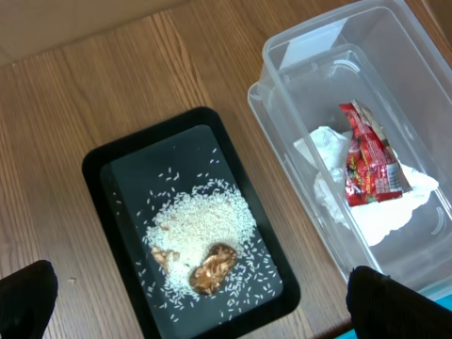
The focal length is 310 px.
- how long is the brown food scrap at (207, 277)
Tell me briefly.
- It's about 0.069 metres long.
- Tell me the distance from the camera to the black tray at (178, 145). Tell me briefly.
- The depth is 0.423 metres.
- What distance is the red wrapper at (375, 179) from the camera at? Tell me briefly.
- I'd estimate 0.359 metres.
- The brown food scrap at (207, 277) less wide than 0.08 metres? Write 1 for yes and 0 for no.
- 1
